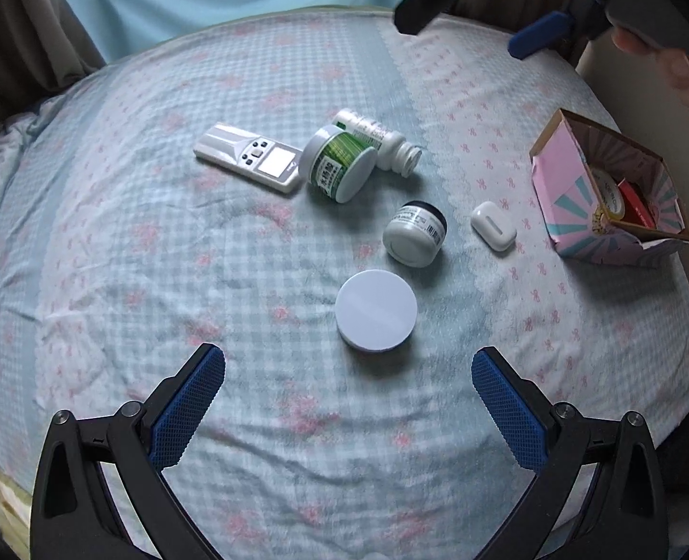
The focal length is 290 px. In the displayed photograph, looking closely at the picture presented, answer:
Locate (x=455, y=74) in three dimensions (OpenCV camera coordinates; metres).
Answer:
(0.196, -0.361, 0.399)

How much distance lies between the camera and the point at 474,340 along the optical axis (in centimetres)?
26.9

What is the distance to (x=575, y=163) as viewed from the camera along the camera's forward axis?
245 mm

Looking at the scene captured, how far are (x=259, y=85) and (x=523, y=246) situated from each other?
1.461ft

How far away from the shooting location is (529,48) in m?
0.122

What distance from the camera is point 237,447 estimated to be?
22.7 cm

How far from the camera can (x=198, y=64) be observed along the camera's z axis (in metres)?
0.398

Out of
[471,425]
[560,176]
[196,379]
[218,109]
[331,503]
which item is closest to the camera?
[196,379]

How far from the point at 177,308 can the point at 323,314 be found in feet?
0.505

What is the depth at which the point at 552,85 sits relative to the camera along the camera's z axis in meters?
0.420

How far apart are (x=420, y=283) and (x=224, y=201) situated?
0.233 metres

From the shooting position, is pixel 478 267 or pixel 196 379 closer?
pixel 196 379

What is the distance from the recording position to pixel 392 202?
31.7 centimetres

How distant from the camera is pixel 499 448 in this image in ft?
0.742

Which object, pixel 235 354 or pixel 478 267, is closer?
pixel 235 354

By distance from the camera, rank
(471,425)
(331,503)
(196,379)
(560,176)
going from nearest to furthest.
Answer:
1. (196,379)
2. (331,503)
3. (471,425)
4. (560,176)

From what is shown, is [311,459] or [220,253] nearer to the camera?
[311,459]

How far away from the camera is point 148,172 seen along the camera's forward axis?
32.2 centimetres

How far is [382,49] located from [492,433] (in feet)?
1.985

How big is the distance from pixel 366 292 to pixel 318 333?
0.205 ft

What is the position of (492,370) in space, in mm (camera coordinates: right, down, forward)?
(53, 33, 93)

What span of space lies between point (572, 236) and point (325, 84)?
405mm

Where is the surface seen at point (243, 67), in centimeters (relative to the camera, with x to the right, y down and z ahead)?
(-17.9, -36.7, 39.2)
